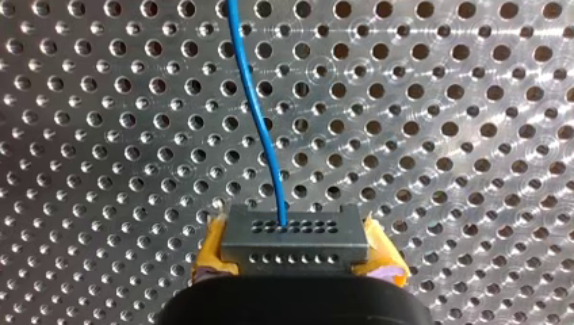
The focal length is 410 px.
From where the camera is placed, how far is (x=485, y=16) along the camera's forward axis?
0.20 metres

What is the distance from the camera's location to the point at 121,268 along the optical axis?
27.8 centimetres

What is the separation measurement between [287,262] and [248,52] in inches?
5.49

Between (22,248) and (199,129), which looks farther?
(22,248)

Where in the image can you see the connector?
[294,237]

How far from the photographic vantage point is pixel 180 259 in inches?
10.53

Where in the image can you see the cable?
[260,122]

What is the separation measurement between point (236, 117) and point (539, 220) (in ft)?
0.60

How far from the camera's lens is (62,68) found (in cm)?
23.0

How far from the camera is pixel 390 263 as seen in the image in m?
0.11

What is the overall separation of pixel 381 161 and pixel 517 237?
0.09 metres

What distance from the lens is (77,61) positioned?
228mm

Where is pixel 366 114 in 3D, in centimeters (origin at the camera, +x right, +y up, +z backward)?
(4.3, 3.3, -22.3)

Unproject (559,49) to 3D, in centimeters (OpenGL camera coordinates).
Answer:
(13.5, 6.2, -20.3)

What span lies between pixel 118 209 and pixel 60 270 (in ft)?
0.23

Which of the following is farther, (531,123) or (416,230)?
(416,230)

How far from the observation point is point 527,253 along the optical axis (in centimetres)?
24.3

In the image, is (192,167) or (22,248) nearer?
(192,167)

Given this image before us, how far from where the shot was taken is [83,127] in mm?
241
